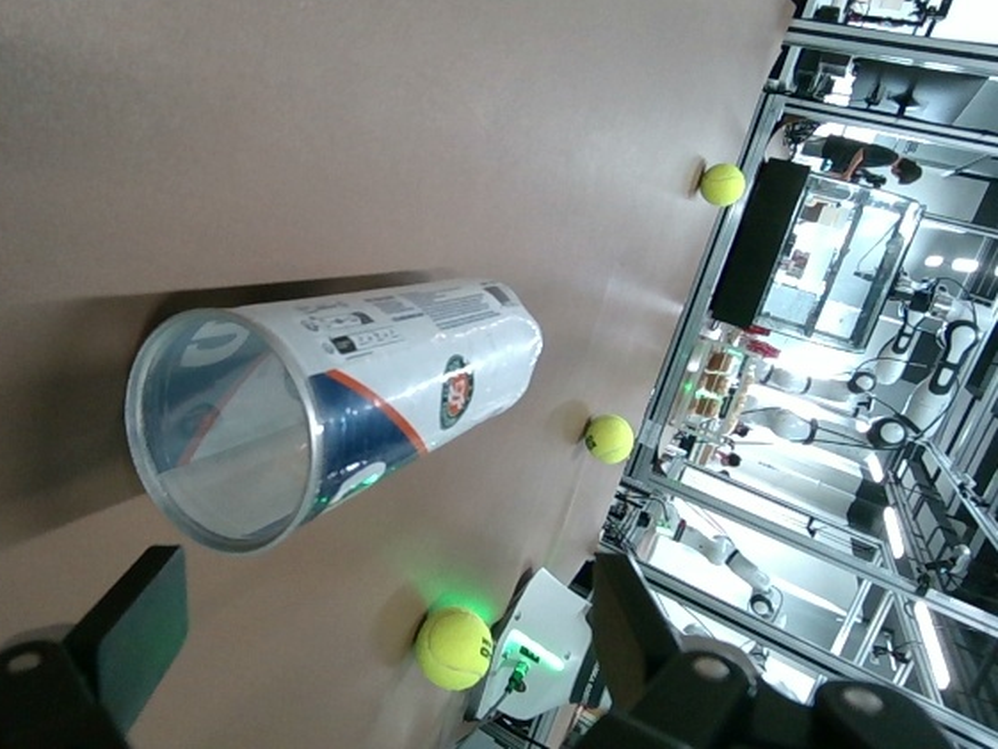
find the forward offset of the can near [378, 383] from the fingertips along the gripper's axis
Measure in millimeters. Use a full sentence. Measured along the approach axis, the fingertips are short of the can near [378, 383] by 72 mm.
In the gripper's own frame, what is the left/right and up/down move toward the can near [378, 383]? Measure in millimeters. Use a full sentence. The gripper should go 9 mm to the left and 38 mm up.
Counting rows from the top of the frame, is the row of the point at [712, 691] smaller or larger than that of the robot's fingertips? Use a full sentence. The row number is larger for the point at [712, 691].
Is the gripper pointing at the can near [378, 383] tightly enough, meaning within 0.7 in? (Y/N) N
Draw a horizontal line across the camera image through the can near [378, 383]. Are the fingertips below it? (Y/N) Y.
